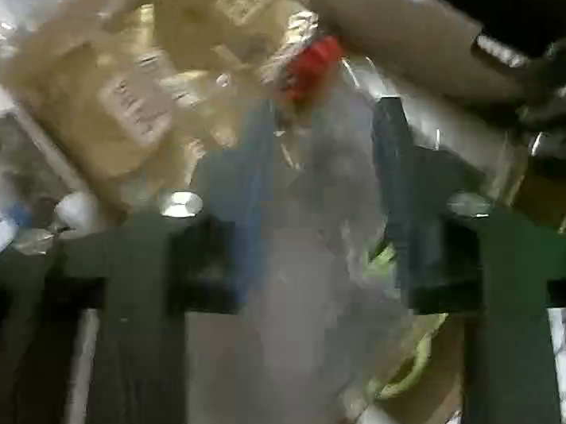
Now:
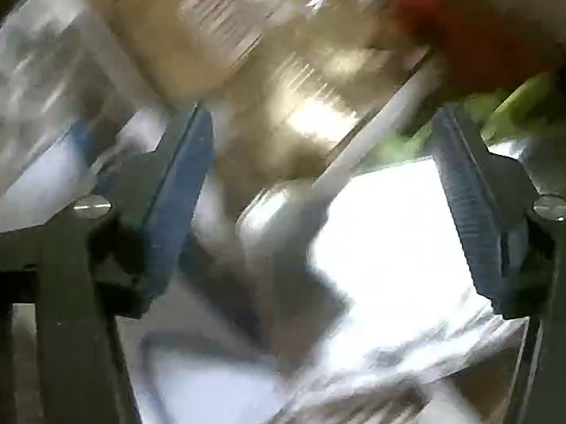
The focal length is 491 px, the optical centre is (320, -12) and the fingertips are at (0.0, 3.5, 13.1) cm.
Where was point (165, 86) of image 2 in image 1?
[89, 169]
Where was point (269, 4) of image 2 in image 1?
[179, 87]
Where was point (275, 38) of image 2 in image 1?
[186, 119]
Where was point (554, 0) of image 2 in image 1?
[440, 61]
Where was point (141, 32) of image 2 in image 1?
[66, 118]
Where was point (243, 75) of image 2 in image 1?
[159, 154]
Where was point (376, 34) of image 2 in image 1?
[278, 109]
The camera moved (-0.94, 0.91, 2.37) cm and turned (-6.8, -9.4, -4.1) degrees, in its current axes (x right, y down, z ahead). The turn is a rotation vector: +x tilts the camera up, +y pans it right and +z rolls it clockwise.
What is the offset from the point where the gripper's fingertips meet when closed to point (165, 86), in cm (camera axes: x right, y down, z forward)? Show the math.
Same point in image 1: (89, 169)
Lens distortion: too large to triangulate
Depth by eye ≈ 17.9 cm
Right of the camera ≈ -5.9 cm
Down from the camera ≈ 3.8 cm
From the fingertips = (right, down, depth) - fingertips = (-5.9, 3.8, 17.9) - (0.0, 3.5, 13.1) = (-5.9, 0.3, 4.8) cm
Would the fingertips close on that exact spot? no
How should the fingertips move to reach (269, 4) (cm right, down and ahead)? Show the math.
Same point in image 1: (179, 87)
Lens distortion: too large to triangulate
Depth by eye ≈ 17.9 cm
Right of the camera = (x - centre x) · depth / focal length = (269 - 320) · 17.9 / 491 = -1.9 cm
Down from the camera = (y - centre y) · depth / focal length = (4 - (-12)) · 17.9 / 491 = 0.6 cm
From the fingertips = (right, down, depth) - fingertips = (-1.9, 0.6, 17.9) - (0.0, 3.5, 13.1) = (-1.9, -2.9, 4.8) cm
Would the fingertips close on that exact spot? no
